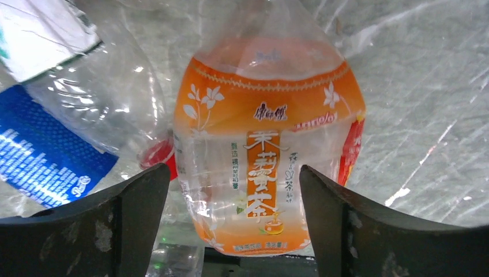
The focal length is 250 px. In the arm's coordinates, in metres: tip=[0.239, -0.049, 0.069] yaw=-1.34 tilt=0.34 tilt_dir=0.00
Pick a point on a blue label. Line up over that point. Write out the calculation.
Blue label: pixel (53, 167)
Where the gripper would land: (233, 169)
Gap right in the picture ≈ -0.114 m
Gap up in the picture ≈ -0.003 m
Picture right, in the arm's axes = (cos(yaw), sin(yaw)) = (cos(-1.34), sin(-1.34)) = (0.229, -0.973)
Picture up, in the arm's axes = (-sin(yaw), cos(yaw)) = (0.973, 0.229)
Move = gap right × picture right + gap up × picture up = -0.114 × (0.229, -0.973) + (-0.003) × (0.973, 0.229) = (-0.029, 0.110) m
Target = tip + move = (0.239, -0.049) + (-0.029, 0.110) = (0.210, 0.061) m
Length of the move = √((-0.029)² + 0.110²) = 0.114 m
Already lined up (within 0.02 m)? 0.114 ≥ 0.02, so no
